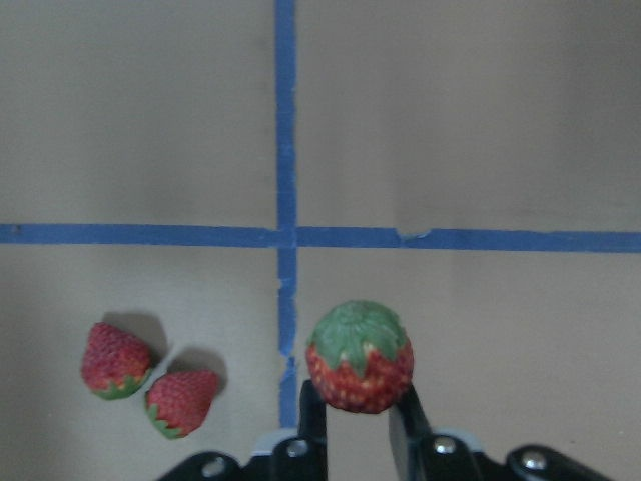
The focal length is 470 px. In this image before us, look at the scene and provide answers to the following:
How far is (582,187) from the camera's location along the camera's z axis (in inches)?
8.70

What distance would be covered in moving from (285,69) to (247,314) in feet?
0.399

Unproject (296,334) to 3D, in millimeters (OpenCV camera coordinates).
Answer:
(-13, 48, 241)

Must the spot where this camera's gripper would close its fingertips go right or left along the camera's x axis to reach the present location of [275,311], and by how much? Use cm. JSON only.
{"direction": "left", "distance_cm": 3.6}

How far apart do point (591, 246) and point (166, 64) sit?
0.726 ft

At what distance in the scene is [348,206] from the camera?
8.94 inches

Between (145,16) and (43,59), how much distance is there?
0.054 metres

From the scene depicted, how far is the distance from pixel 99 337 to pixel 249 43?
0.522 ft

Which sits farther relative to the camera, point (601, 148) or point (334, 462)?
point (334, 462)

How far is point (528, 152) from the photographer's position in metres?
0.219

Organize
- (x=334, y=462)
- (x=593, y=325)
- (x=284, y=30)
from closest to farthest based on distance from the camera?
(x=284, y=30) < (x=593, y=325) < (x=334, y=462)

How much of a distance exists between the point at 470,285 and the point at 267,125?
12.6 centimetres

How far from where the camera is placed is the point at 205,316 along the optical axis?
24.1 centimetres

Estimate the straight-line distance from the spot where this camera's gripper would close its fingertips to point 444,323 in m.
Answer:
0.092

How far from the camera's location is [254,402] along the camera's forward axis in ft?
0.819

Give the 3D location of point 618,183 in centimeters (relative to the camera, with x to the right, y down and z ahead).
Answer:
(14.1, -2.8, 22.0)

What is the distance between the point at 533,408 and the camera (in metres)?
0.243

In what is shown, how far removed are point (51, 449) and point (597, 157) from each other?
0.325 m

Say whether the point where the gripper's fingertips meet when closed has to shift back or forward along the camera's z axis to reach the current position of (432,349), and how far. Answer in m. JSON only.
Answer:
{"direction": "forward", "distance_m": 0.078}

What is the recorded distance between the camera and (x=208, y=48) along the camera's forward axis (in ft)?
0.709

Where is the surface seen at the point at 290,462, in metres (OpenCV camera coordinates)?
(-0.007, 0.051, 0.108)

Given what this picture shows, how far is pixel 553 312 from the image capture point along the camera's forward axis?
23.3 centimetres

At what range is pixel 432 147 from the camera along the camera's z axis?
0.723 feet

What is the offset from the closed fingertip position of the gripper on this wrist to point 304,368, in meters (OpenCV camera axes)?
(-0.021, 0.008, 0.084)

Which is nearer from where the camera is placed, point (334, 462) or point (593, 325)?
point (593, 325)

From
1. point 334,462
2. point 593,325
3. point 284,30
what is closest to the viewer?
point 284,30
